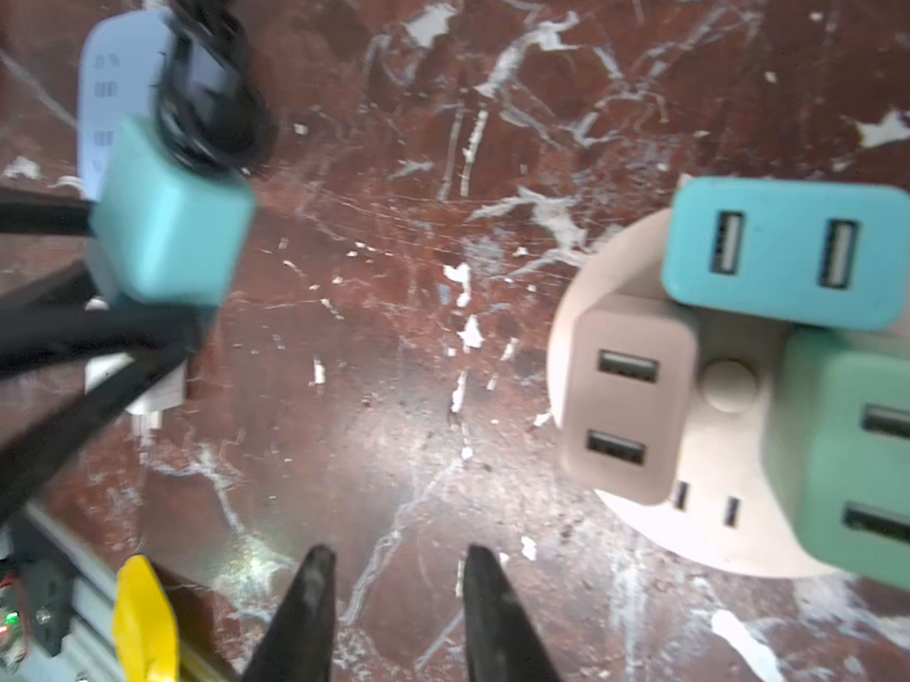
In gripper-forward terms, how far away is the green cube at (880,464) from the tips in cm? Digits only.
1.0
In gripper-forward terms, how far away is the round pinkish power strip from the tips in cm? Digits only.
4.2
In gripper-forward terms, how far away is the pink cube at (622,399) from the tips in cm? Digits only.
3.2
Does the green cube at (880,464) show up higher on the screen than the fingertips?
yes
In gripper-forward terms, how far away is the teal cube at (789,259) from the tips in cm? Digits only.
3.1
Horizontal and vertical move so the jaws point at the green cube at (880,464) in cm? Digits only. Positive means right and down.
(9.1, -1.5)
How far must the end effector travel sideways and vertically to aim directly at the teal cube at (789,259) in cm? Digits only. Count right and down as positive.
(7.8, -4.5)
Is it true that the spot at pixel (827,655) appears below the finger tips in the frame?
yes
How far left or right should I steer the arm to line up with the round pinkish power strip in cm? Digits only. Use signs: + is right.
9.2
